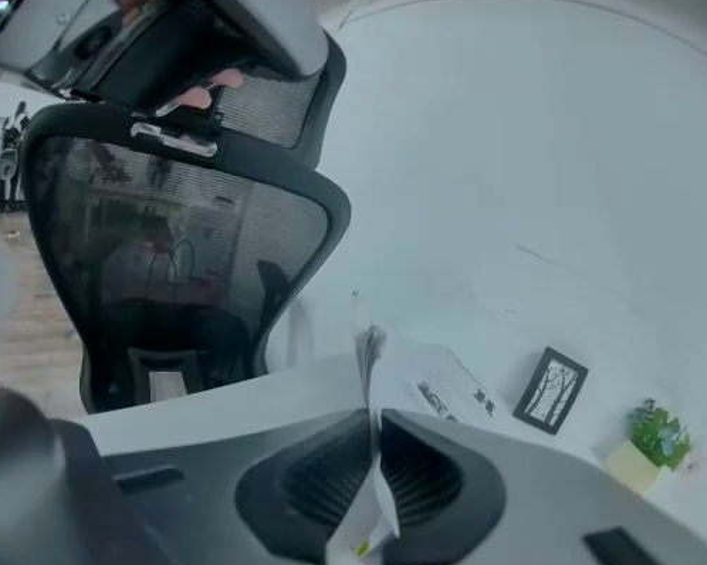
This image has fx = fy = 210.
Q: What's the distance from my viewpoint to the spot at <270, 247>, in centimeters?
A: Roughly 33.7 cm.
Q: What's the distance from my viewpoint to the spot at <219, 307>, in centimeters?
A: Roughly 38.4 cm.
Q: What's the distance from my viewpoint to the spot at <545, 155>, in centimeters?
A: Roughly 34.5 cm.
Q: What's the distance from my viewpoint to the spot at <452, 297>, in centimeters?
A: Roughly 46.3 cm.
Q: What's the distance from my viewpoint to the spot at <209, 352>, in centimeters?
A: Roughly 38.2 cm.
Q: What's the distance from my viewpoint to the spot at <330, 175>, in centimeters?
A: Roughly 74.8 cm.
